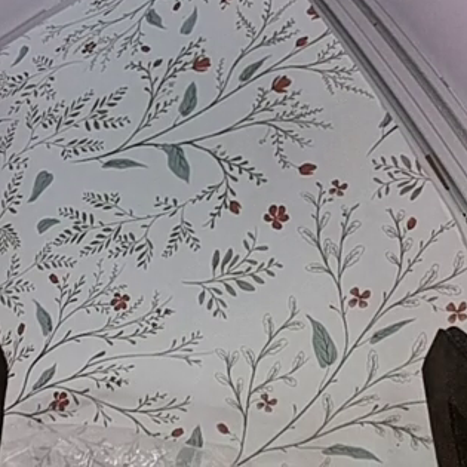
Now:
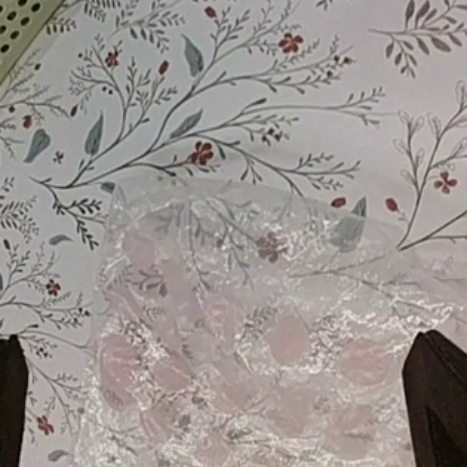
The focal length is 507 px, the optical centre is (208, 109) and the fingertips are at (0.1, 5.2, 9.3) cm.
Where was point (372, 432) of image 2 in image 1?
out of view
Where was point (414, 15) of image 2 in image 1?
[220, 263]
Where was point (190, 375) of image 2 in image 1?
out of view
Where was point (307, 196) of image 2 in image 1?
[150, 430]
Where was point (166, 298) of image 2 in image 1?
out of view
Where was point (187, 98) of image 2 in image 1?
[42, 355]
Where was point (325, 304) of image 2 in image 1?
out of view
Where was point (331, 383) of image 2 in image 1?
out of view
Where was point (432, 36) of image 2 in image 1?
[237, 279]
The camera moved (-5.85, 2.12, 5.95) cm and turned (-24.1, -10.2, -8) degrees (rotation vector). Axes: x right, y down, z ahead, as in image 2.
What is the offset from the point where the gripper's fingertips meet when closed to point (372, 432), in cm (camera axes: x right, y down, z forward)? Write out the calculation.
Match in image 1: out of view, so can't triangulate
Depth by eye ≈ 24.3 cm
Right of the camera ≈ 9.6 cm
Down from the camera ≈ 18.9 cm
From the fingertips = (right, down, depth) - fingertips = (9.6, 18.9, 24.3) - (0.1, 5.2, 9.3) = (9.5, 13.7, 15.0) cm
Between the fingers? no
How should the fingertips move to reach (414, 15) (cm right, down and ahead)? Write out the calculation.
Match in image 1: (220, 263)
Lens distortion: too large to triangulate
Depth by eye ≈ 28.1 cm
Right of the camera ≈ 12.2 cm
Down from the camera ≈ -5.6 cm
From the fingertips = (right, down, depth) - fingertips = (12.2, -5.6, 28.1) - (0.1, 5.2, 9.3) = (12.1, -10.8, 18.8) cm
Between the fingers? no
